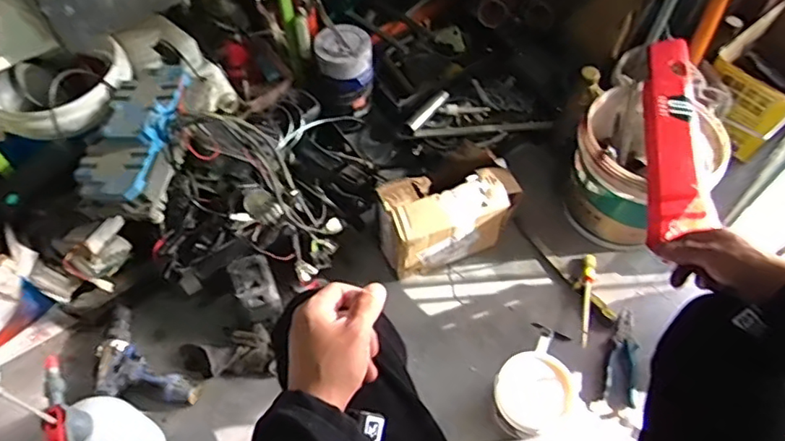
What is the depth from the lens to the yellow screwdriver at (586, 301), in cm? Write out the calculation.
Edges: (590, 254), (585, 347)
Real size parallel to the image plane ≈ 18.8 cm
Apparent size = √((590 − 585)² + (347 − 254)²) = 93 px
Focal length ≈ 570 px
Depth = focal length × real size ÷ apparent size = 570 × 18.8 ÷ 93 = 115.2 cm
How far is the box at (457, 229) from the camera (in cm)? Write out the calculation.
Edges: (378, 211), (522, 192)
Real size parallel to the image plane ≈ 29.4 cm
Apparent size = √((522 − 378)² + (211 − 192)²) = 145 px
Depth = focal length × real size ÷ apparent size = 570 × 29.4 ÷ 145 = 115.6 cm
